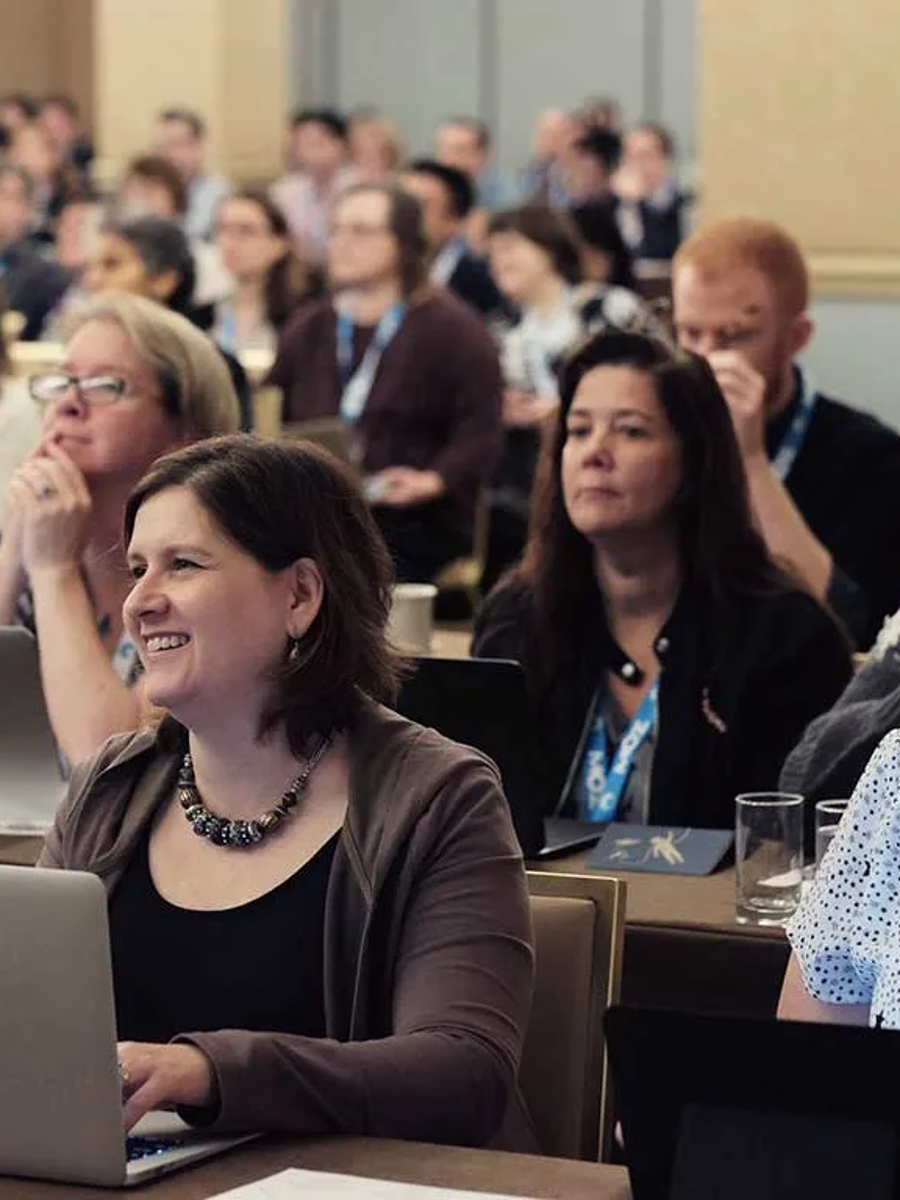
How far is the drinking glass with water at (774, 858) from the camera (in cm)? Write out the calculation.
Edge pixels: (769, 792), (769, 926)
True size: about 15.2 cm
Size in the image = 926 - 792 = 134 px
Focal length: about 2780 px
Depth = focal length * true size / size in the image = 2780 * 15.2 / 134 = 315.3 cm
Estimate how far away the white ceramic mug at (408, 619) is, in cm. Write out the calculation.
Edge pixels: (413, 583), (409, 655)
True size: about 10.8 cm
Size in the image = sqrt((413 - 409)^2 + (655 - 583)^2) = 72 px
Depth = focal length * true size / size in the image = 2780 * 10.8 / 72 = 417.0 cm
